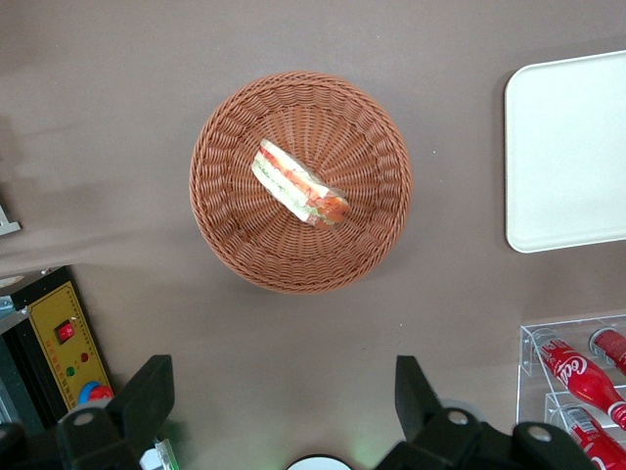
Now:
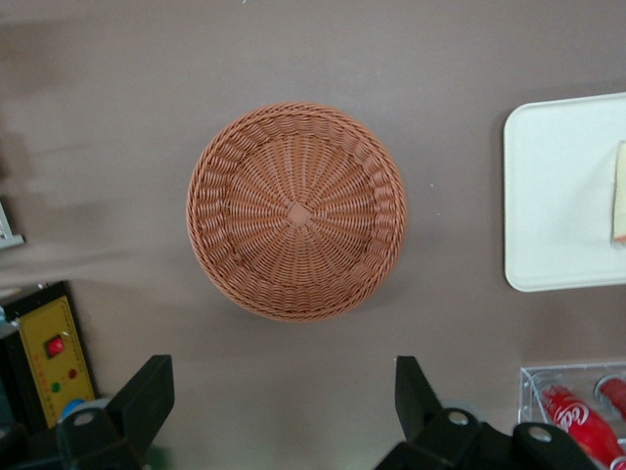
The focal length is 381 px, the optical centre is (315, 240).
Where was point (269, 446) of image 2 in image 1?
[282, 414]
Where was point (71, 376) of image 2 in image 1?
[84, 360]
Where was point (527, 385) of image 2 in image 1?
[527, 341]
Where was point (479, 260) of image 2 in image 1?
[482, 225]
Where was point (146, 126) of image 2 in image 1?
[139, 103]
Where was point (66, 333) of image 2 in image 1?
[74, 318]
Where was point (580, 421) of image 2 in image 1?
[579, 372]
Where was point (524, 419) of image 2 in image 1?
[524, 373]
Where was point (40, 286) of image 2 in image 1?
[43, 272]
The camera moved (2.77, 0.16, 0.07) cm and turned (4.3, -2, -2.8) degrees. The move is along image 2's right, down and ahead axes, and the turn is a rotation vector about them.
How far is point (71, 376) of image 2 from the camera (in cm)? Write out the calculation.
Match in image 1: (84, 360)
Lens distortion: small
With the camera's turn undone = (84, 360) rotated by (-4.3, 2, 2.8) degrees = (90, 378)
Disparity in x = 90 - 71 = 19 px
Pixels from centre = 90 - 315 = -225 px
Depth = (focal length * move right - pixels from centre * move ahead) / disparity = (381 * 2.77 - (-225) * 0.07) / 19 = (1055.37 - (-15.75)) / 19 = 1071.12 / 19 = 56.4 cm
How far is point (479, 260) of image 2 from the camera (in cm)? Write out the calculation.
Match in image 1: (482, 225)
Lens distortion: small
With the camera's turn undone = (482, 225) rotated by (-4.3, 2, 2.8) degrees = (498, 262)
Disparity in x = 498 - 479 = 19 px
Pixels from centre = 498 - 315 = 183 px
Depth = (focal length * move right - pixels from centre * move ahead) / disparity = (381 * 2.77 - 183 * 0.07) / 19 = (1055.37 - 12.81) / 19 = 1042.56 / 19 = 54.9 cm
